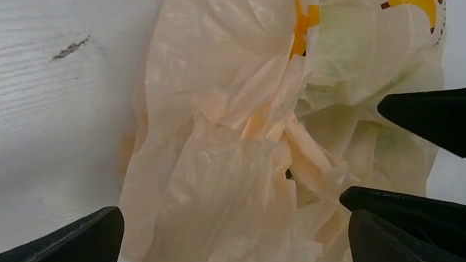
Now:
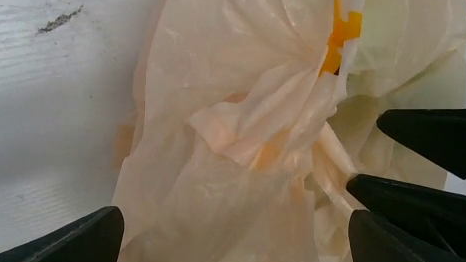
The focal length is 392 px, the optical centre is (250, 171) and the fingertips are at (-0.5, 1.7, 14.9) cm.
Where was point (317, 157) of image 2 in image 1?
[295, 154]
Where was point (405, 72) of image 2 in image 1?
[377, 82]
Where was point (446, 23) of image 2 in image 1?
[409, 36]
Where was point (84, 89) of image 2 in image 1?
[92, 105]
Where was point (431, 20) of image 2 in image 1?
[396, 34]
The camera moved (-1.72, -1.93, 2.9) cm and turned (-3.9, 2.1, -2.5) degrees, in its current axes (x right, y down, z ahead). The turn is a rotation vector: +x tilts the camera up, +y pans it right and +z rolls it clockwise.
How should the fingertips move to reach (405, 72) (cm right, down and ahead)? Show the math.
In image 1: (377, 82)
Lens distortion: small
With the camera's turn undone = (377, 82) rotated by (3.9, -2.1, 2.5) degrees = (368, 60)
Shift in x = 368 - 405 = -37 px
Pixels from centre = 368 - 250 = 118 px
Depth = (focal length * move right - pixels from centre * move ahead) / shift = (392 * (-1.72) - 118 * 2.9) / (-37) = (-674.24 - 342.2) / (-37) = -1016.44 / (-37) = 27.5 cm
Right of the camera = (x - centre x) * depth / focal length = (405 - 250) * 27.5 / 392 = 10.9 cm
Down from the camera = (y - centre y) * depth / focal length = (72 - 171) * 27.5 / 392 = -6.9 cm
Offset = (right, down, depth) - fingertips = (10.9, -6.9, 27.5) - (-0.5, 1.7, 14.9) = (11.4, -8.6, 12.6) cm
Between the fingers? no
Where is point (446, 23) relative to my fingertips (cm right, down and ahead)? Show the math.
In image 1: (409, 36)
Lens distortion: small
With the camera's turn undone = (409, 36) rotated by (3.9, -2.1, 2.5) degrees = (403, 15)
Shift in x = 403 - 446 = -43 px
Pixels from centre = 403 - 250 = 153 px
Depth = (focal length * move right - pixels from centre * move ahead) / shift = (392 * (-1.72) - 153 * 2.9) / (-43) = (-674.24 - 443.7) / (-43) = -1117.94 / (-43) = 26.0 cm
Right of the camera ~ 13.2 cm
Down from the camera ~ -9.9 cm
Offset = (right, down, depth) - fingertips = (13.2, -9.9, 26.0) - (-0.5, 1.7, 14.9) = (13.7, -11.6, 11.1) cm
Between the fingers? no
